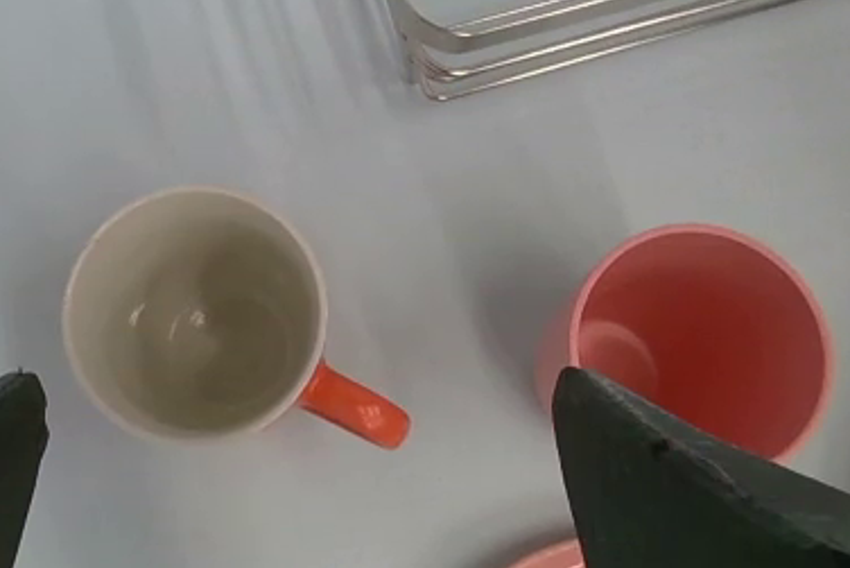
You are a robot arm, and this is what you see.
Gust hitting the small pink cup near x=692, y=313 on its outward-facing side: would it move right or left in the photo?
Left.
Using clock directions with 12 straight ahead, is the small pink cup near x=692, y=313 nearer 9 o'clock or 3 o'clock for someone behind the camera facing the same way?
3 o'clock.
